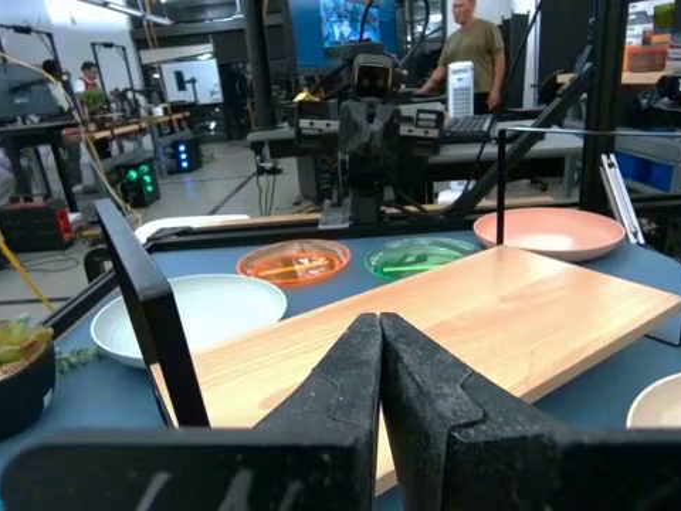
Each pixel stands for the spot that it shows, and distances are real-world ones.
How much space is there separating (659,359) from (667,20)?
2.629 metres

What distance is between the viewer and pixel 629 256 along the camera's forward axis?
57.9cm

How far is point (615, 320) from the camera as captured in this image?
1.163 ft

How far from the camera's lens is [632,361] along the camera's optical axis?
1.263 ft

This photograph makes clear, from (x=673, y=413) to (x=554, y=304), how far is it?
0.395ft

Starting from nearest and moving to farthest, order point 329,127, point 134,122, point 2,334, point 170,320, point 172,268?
1. point 170,320
2. point 2,334
3. point 329,127
4. point 172,268
5. point 134,122

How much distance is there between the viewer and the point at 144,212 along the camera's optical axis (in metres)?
3.623

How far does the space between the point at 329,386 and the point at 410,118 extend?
54.7cm

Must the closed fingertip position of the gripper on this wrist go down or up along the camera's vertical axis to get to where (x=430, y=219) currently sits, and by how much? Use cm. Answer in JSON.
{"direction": "up", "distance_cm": 7.9}

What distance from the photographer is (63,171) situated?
11.372ft

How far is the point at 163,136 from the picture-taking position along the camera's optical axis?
4.456 meters

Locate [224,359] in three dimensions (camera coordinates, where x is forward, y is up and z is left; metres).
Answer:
(0.355, -0.081, 0.089)

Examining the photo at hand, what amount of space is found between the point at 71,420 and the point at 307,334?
202 millimetres

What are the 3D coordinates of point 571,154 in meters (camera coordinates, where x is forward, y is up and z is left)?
(0.983, 0.218, -0.496)

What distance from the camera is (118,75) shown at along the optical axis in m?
4.348

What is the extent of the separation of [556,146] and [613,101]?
304mm

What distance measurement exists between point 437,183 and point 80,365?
32.58 inches

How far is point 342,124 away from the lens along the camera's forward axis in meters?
0.552

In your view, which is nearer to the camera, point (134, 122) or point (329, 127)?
point (329, 127)

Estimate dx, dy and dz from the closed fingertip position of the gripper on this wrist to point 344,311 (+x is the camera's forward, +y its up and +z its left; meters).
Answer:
(0.305, -0.030, 0.007)

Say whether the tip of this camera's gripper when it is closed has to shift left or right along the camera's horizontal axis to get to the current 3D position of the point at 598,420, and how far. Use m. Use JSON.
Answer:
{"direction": "right", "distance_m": 0.174}

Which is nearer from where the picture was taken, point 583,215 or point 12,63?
point 583,215

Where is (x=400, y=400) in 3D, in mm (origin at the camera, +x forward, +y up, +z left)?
(82, -26, -11)

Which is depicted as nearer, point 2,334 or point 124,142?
point 2,334

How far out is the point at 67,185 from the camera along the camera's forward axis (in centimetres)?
348.5

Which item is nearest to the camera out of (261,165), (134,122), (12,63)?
(261,165)

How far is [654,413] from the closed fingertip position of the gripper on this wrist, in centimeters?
26.6
